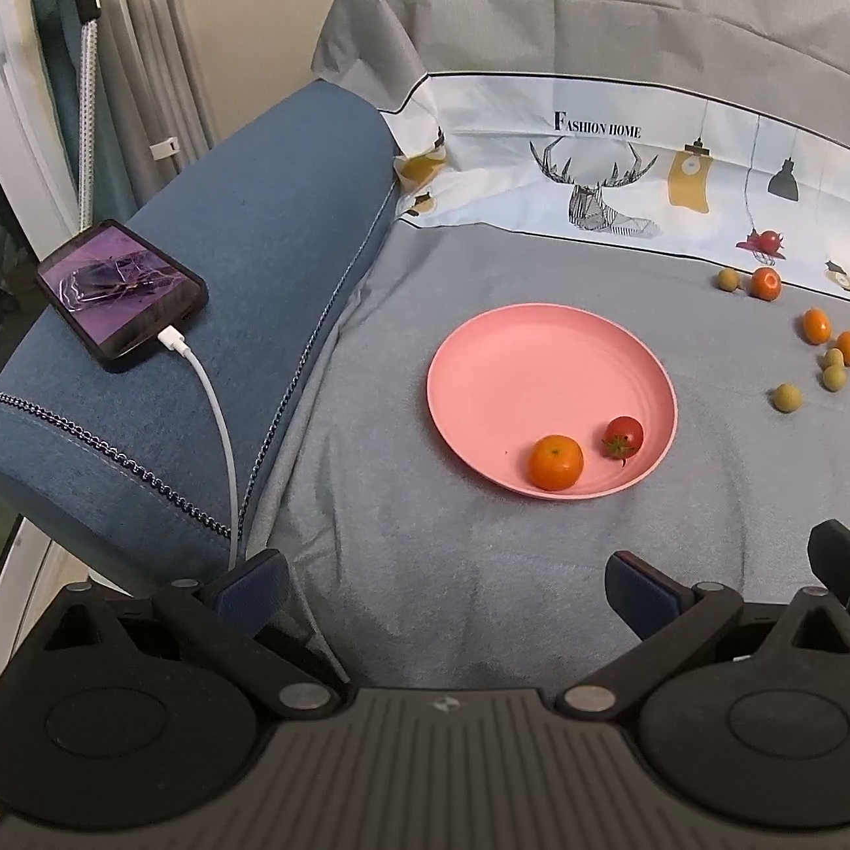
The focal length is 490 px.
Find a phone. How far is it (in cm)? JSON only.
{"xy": [119, 290], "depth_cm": 24.0}
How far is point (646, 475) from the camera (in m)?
0.327
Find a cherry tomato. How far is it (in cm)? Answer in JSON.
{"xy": [624, 435], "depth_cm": 34.6}
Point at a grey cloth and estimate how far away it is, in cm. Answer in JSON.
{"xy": [431, 577], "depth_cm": 30.9}
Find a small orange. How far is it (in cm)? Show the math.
Pixel: (555, 461)
Endpoints: (556, 435), (556, 490)
Span in the image = 490 - 435 = 55 px
Real span ≈ 3.9 cm
Distance = focal length × real span / span in the image = 490 × 3.9 / 55 = 34.7 cm
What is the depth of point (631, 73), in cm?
48.8
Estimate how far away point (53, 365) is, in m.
0.214
